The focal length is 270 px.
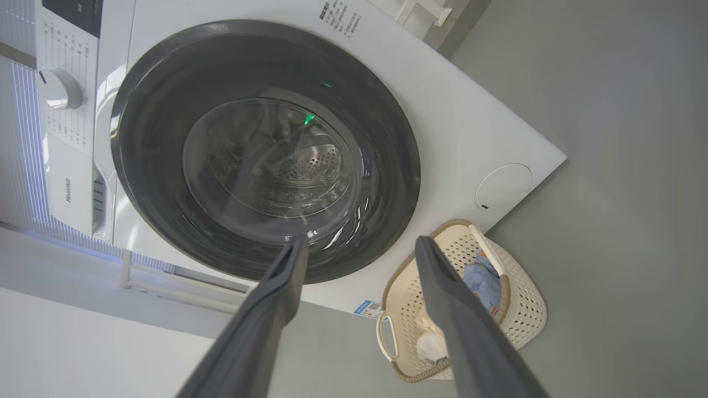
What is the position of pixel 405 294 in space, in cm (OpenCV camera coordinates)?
(11.8, 21.9, 61.8)

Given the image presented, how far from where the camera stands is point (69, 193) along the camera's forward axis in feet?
1.427

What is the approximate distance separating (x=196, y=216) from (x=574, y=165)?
687 millimetres

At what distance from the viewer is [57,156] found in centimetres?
39.6

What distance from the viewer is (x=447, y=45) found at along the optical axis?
0.952 m

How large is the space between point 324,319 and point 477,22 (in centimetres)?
127.8

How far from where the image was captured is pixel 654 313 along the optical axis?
0.323 m

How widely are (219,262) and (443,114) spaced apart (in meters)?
0.480

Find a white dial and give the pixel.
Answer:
(58, 89)

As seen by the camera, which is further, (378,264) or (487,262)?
(378,264)

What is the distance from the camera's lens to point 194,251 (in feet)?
1.658

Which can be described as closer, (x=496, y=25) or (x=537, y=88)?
(x=537, y=88)

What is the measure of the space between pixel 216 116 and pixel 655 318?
0.645m

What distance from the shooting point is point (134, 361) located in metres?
1.235

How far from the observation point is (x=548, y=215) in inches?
19.47

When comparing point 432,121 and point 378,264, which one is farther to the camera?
point 378,264

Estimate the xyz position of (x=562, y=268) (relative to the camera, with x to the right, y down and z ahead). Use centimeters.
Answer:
(34.3, 11.6, 44.0)

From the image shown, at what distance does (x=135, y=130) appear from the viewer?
35.8 cm
